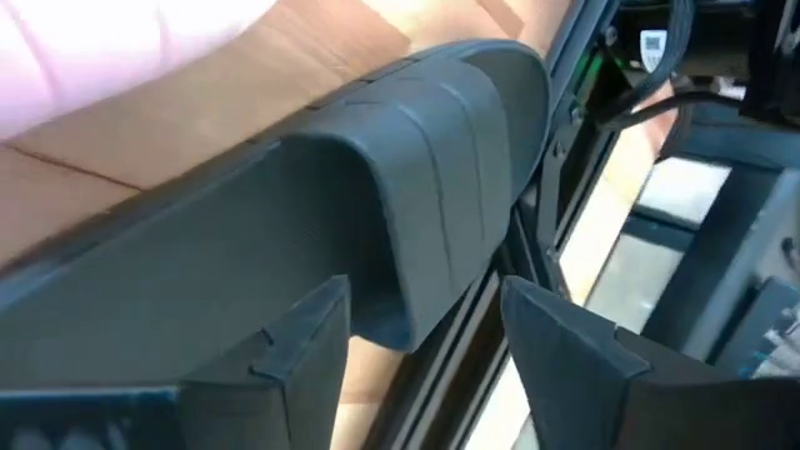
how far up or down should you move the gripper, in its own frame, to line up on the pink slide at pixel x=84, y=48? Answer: 6.3 cm up
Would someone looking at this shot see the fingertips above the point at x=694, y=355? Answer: Yes
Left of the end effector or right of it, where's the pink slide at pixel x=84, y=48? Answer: Left
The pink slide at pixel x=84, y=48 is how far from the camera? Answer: Approx. 11.0 cm
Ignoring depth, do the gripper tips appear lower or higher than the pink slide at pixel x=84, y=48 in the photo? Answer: Lower
